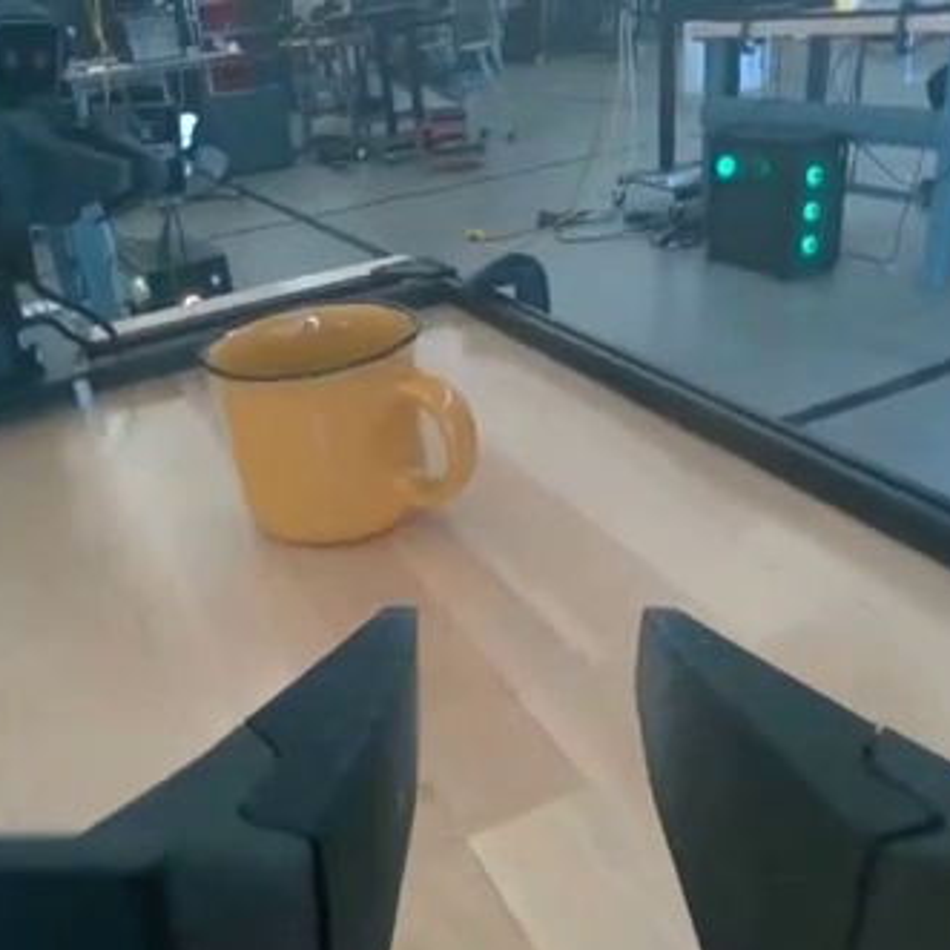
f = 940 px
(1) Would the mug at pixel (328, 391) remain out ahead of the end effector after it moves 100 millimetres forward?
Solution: yep
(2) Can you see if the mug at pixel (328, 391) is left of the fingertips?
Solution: yep
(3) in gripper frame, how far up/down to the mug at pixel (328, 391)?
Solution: down: 40 millimetres
